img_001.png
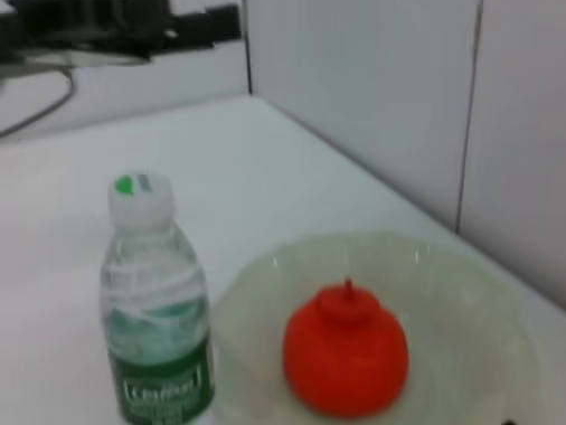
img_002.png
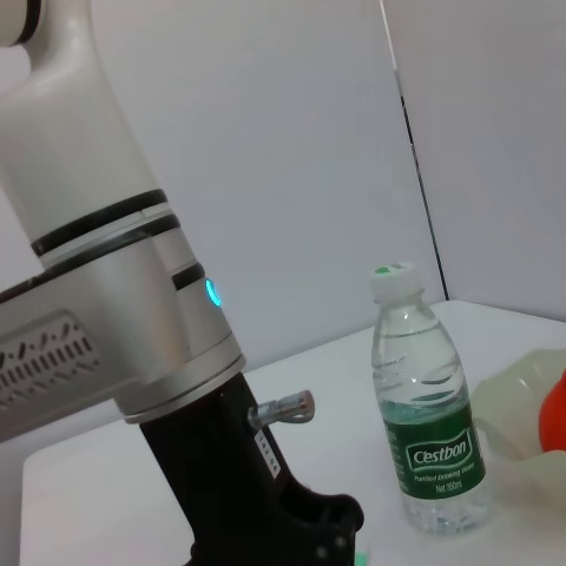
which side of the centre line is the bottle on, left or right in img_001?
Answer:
Left.
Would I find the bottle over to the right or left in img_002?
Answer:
Right.
